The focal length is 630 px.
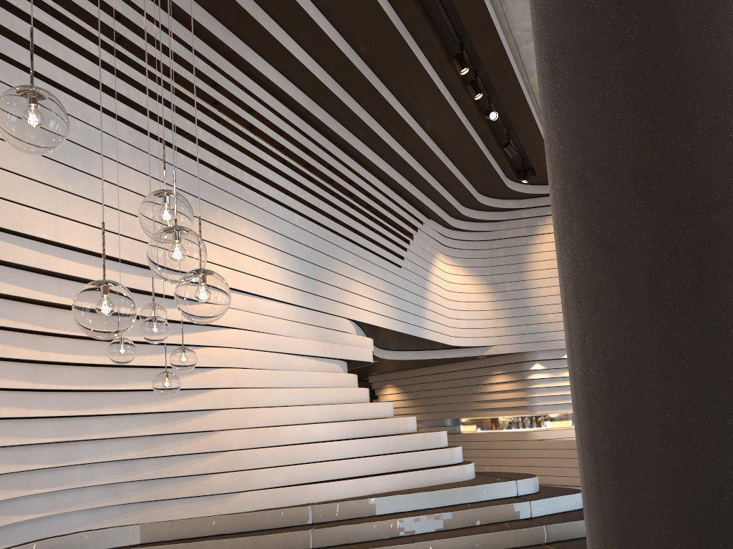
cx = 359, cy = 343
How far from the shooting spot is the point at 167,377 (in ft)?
12.6

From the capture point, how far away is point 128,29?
4.90 meters

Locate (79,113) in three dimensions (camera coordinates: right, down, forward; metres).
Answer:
(-1.89, -1.56, 4.28)

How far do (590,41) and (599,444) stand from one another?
17.2 inches

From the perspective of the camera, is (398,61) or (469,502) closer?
(469,502)

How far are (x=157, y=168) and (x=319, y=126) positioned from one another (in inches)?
130

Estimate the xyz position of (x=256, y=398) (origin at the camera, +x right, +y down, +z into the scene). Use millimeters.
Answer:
(-934, 509, 5746)

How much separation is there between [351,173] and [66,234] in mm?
5125

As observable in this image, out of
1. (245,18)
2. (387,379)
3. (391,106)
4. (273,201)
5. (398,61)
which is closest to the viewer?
(245,18)

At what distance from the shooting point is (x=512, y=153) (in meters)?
10.3

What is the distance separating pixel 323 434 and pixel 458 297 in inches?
277

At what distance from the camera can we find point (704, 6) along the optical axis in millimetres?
603

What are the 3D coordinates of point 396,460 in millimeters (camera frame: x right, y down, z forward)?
(373, 1183, 6357)

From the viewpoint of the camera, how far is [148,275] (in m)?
4.78

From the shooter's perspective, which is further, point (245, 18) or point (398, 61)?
point (398, 61)

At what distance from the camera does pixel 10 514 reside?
437 centimetres

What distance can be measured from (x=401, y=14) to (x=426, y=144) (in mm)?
2622

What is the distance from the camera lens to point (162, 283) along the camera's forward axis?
4.91 metres

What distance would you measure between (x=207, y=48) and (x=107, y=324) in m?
5.01

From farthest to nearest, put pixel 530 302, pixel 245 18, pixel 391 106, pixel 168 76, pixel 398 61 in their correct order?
pixel 530 302 → pixel 391 106 → pixel 398 61 → pixel 245 18 → pixel 168 76

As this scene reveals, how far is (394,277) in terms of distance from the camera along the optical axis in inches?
377

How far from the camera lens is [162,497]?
5225mm

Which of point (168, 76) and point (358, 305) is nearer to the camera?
point (168, 76)
